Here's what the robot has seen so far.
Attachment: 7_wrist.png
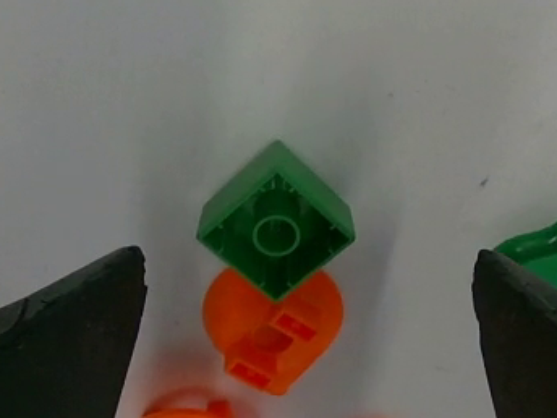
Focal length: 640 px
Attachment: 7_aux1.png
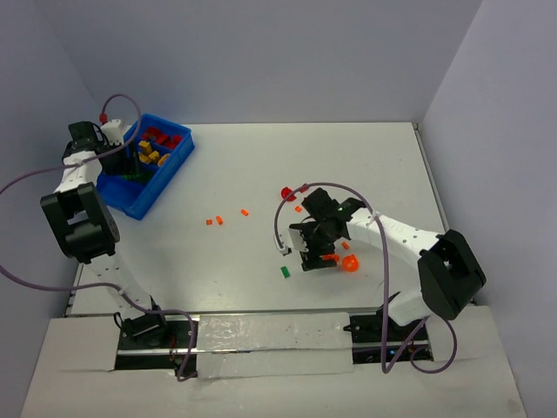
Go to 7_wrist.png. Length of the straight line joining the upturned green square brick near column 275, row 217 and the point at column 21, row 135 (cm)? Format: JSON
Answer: {"estimate_cm": 7.8}
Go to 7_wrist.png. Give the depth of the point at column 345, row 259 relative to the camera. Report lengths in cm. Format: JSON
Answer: {"estimate_cm": 20.7}
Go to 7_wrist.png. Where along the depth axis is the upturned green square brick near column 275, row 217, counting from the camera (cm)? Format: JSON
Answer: {"estimate_cm": 17.4}
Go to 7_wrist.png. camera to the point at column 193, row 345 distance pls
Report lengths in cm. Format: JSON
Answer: {"estimate_cm": 22.4}
